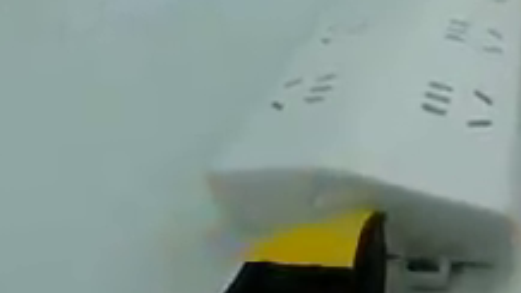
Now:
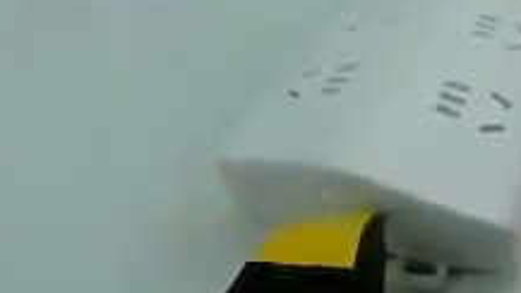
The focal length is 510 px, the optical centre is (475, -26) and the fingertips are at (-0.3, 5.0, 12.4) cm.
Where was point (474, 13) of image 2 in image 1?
[445, 18]
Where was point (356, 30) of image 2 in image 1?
[332, 41]
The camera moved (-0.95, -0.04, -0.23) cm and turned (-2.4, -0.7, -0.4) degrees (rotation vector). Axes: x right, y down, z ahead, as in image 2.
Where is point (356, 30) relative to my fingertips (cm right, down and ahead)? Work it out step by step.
Match in image 1: (332, 41)
Lens distortion: too large to triangulate
Depth ~ 16.5 cm
Right of the camera = (x - centre x) * depth / focal length = (356 - 475) * 16.5 / 510 = -3.9 cm
Down from the camera = (y - centre y) * depth / focal length = (30 - (-26)) * 16.5 / 510 = 1.8 cm
Offset = (right, down, depth) - fingertips = (-3.9, 1.8, 16.5) - (-0.3, 5.0, 12.4) = (-3.6, -3.2, 4.1) cm
Would closing now pinch that exact spot? no
